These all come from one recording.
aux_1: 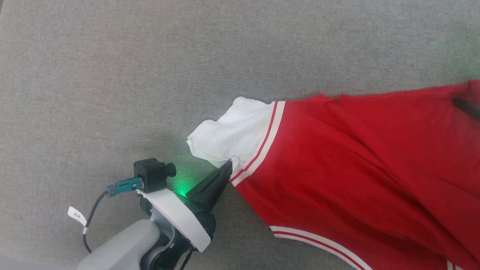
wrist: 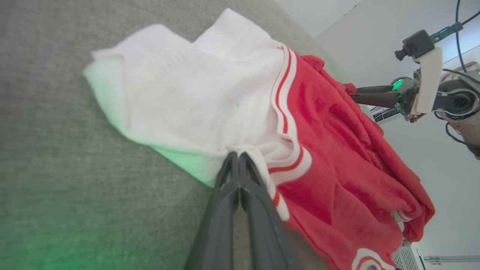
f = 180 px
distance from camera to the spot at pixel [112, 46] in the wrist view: 8.4 centimetres
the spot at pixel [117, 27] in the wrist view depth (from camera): 8.9 centimetres
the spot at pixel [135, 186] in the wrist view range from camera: 7.3 centimetres
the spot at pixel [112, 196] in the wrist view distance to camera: 6.7 centimetres
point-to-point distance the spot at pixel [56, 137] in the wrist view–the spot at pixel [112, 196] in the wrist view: 2.8 centimetres
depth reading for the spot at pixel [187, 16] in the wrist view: 12.5 centimetres
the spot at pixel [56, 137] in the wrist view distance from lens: 6.1 centimetres
